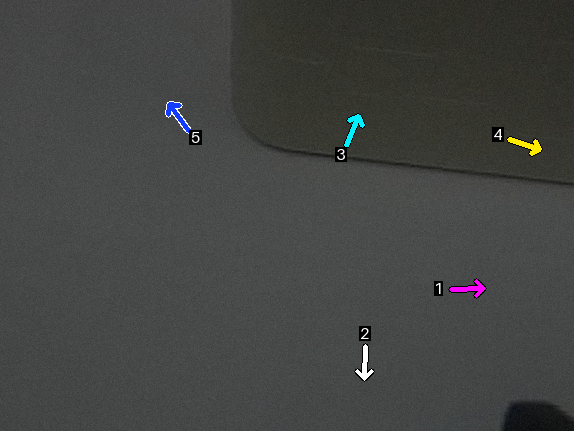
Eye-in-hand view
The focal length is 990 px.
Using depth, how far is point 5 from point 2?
7 inches
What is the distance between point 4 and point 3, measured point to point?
3 inches
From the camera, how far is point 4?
18 inches
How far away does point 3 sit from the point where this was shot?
18 inches
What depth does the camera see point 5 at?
19 inches
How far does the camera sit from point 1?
17 inches
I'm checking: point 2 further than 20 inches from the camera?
no
